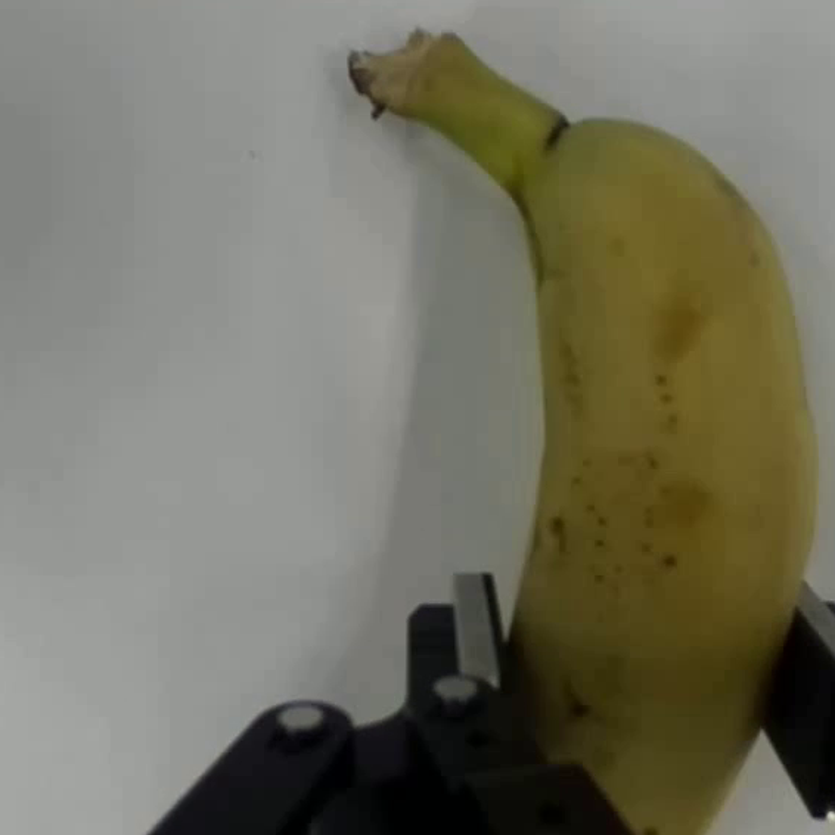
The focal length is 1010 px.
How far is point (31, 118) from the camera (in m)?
0.17
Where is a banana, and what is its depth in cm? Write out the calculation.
Pixel: (673, 506)
Edges: (550, 107), (725, 793)
Size in the image = sqrt((725 - 550)**2 + (793 - 107)**2) = 708 px
Physical size ~ 10.3 cm
Distance from the camera = focal length * physical size / size in the image = 1010 * 10.3 / 708 = 14.7 cm
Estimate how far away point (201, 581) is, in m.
0.19
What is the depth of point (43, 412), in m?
0.18
